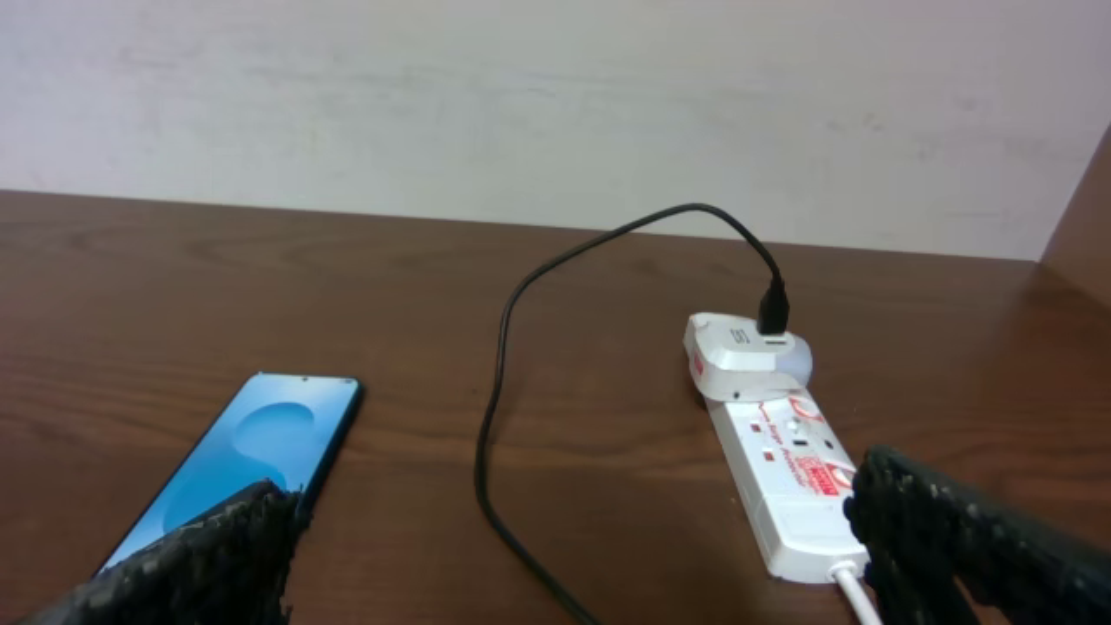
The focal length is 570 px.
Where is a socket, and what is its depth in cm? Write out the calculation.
Location: (790, 459)
Edges: (744, 500), (850, 461)
Size in the image = sqrt((850 - 744)^2 + (500 - 461)^2) = 113 px
True size ≈ 6.3 cm
Depth = focal length * true size / size in the image = 570 * 6.3 / 113 = 31.8 cm
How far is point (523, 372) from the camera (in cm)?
38.7
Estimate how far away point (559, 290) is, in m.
0.483
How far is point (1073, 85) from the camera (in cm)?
52.3
